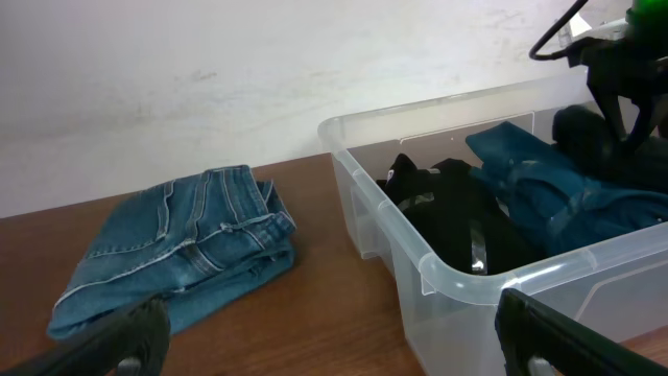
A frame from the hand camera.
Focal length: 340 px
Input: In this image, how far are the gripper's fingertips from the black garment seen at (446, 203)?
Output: 10.3 inches.
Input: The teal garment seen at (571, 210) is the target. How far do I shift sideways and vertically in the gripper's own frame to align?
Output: 8.3 inches right / 3.0 inches down.
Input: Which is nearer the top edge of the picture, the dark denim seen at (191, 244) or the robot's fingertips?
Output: The dark denim seen at (191, 244).
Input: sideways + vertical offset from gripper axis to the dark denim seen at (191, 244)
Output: 5.5 inches left / 4.8 inches down.
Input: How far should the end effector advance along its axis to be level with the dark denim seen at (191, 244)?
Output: 7.9 inches.
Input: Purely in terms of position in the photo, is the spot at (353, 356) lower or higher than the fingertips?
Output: Lower.
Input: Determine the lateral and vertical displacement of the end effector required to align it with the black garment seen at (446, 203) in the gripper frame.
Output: 4.3 inches right / 3.4 inches down.
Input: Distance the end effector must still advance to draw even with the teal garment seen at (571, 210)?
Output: 7.5 inches.
